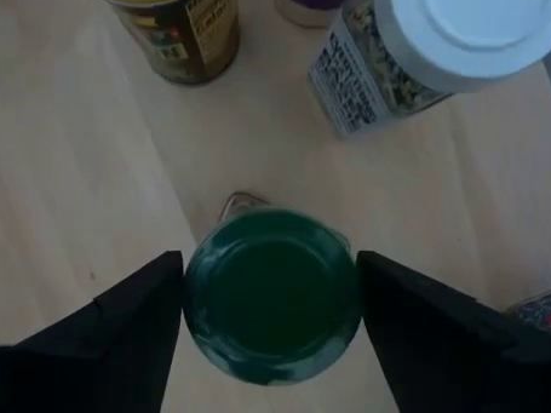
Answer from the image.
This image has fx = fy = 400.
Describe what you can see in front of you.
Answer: I'm looking down at a pale, wood-like surface with several containers on it. A round green lid is near the bottom centre, and a jar with a white lid and a printed label is at the upper right. At the top there is also a dark and gold container, with part of something purple beside it.
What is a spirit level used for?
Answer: Checking whether a surface is level.
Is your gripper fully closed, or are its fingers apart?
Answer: Fingers apart, either side of a green lid.
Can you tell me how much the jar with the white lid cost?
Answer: No, the photo doesn't show its price.
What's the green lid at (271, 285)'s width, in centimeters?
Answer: The physical width of the green lid at (271, 285) comes out to 4.1 cm.
